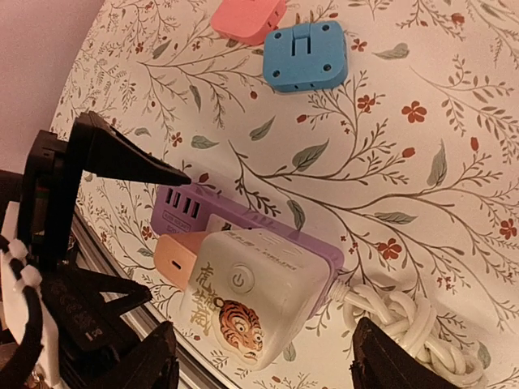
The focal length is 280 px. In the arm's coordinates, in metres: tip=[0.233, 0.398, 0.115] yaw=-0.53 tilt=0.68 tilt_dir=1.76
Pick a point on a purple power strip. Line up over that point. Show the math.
Purple power strip: pixel (184, 208)
Where the gripper would land: (282, 319)
Gap right in the image ≈ -0.109 m
Gap up in the image ≈ 0.049 m
Image right, in the arm's axes = (cos(yaw), sin(yaw)) = (cos(-0.53), sin(-0.53)) = (0.863, -0.506)
Image up, in the arm's axes = (-sin(yaw), cos(yaw)) = (0.506, 0.863)
Move = gap right × image right + gap up × image up = -0.109 × (0.863, -0.506) + 0.049 × (0.506, 0.863) = (-0.069, 0.097) m
Target = tip + move = (0.233, 0.398) + (-0.069, 0.097) = (0.164, 0.495) m
Distance to move = √((-0.069)² + 0.097²) = 0.119 m
Lined up already (within 0.02 m)? 0.119 ≥ 0.02, so no
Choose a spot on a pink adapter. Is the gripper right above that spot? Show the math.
Pink adapter: pixel (242, 20)
Where the gripper would land: (282, 319)
Gap right in the image ≈ -0.063 m
Gap up in the image ≈ 0.215 m
Image right, in the arm's axes = (cos(yaw), sin(yaw)) = (cos(-0.53), sin(-0.53)) = (0.863, -0.506)
Image up, in the arm's axes = (-sin(yaw), cos(yaw)) = (0.506, 0.863)
Move = gap right × image right + gap up × image up = -0.063 × (0.863, -0.506) + 0.215 × (0.506, 0.863) = (0.054, 0.217) m
Target = tip + move = (0.233, 0.398) + (0.054, 0.217) = (0.287, 0.615) m
Distance to move = √(0.054² + 0.217²) = 0.224 m
Lined up (within 0.02 m)? 0.224 ≥ 0.02, so no
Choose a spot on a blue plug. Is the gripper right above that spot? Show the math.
Blue plug: pixel (305, 54)
Where the gripper would land: (282, 319)
Gap right in the image ≈ -0.008 m (measured parallel to the ground, though from here the point appears right of the landing spot)
Gap up in the image ≈ 0.161 m
Image right, in the arm's axes = (cos(yaw), sin(yaw)) = (cos(-0.53), sin(-0.53)) = (0.863, -0.506)
Image up, in the arm's axes = (-sin(yaw), cos(yaw)) = (0.506, 0.863)
Move = gap right × image right + gap up × image up = -0.008 × (0.863, -0.506) + 0.161 × (0.506, 0.863) = (0.075, 0.143) m
Target = tip + move = (0.233, 0.398) + (0.075, 0.143) = (0.308, 0.541) m
Distance to move = √(0.075² + 0.143²) = 0.161 m
Lined up (within 0.02 m)? 0.161 ≥ 0.02, so no
